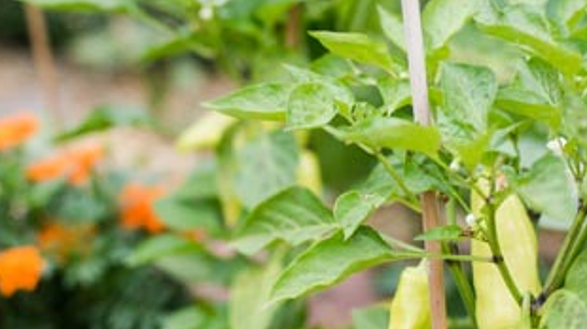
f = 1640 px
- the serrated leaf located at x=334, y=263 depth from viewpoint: 112 cm
